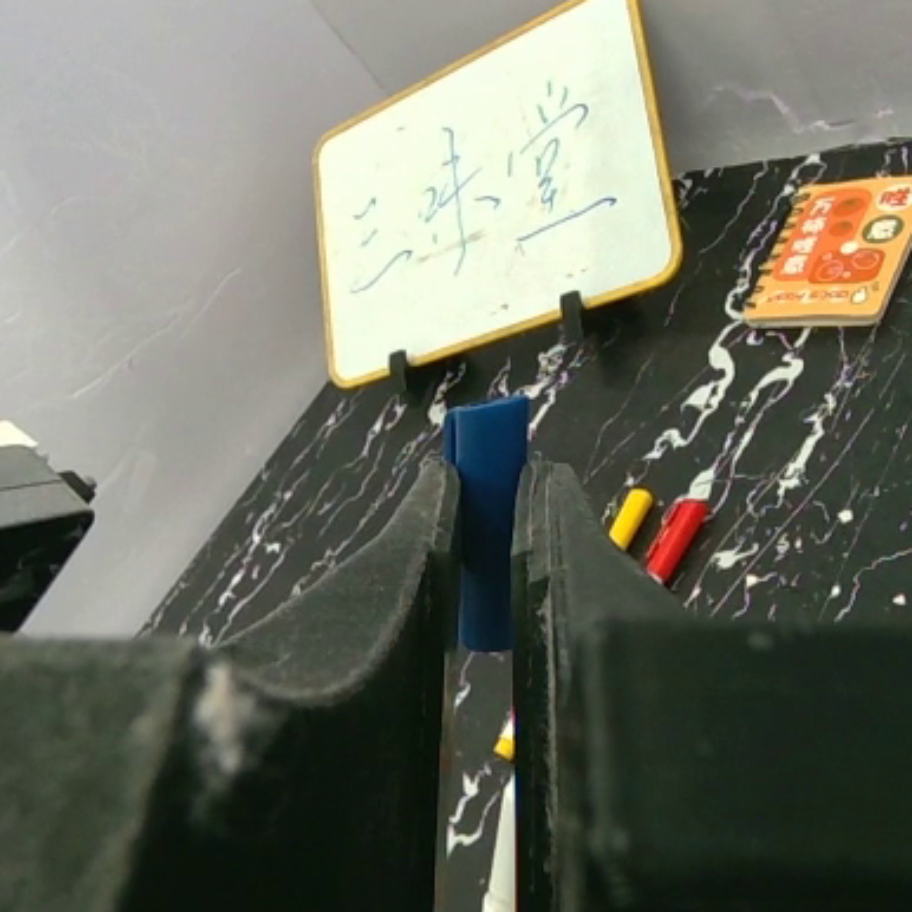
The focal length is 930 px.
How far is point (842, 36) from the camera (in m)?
0.548
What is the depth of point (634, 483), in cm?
48.8
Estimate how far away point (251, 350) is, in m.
0.770
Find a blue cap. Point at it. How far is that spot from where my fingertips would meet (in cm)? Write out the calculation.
Where the fingertips would meet: pixel (499, 479), depth ≈ 14.9 cm
Blue cap: pixel (483, 440), depth ≈ 14.3 cm
Forward = object depth − fingertip depth = 14.3 − 14.9 = -0.6 cm
Right of the fingertips ≈ -0.2 cm
Down from the fingertips ≈ -0.7 cm
Straight-line distance = √(forward² + right² + down²) = √((-0.6)² + (-0.2)² + (-0.7)²) = 0.9 cm
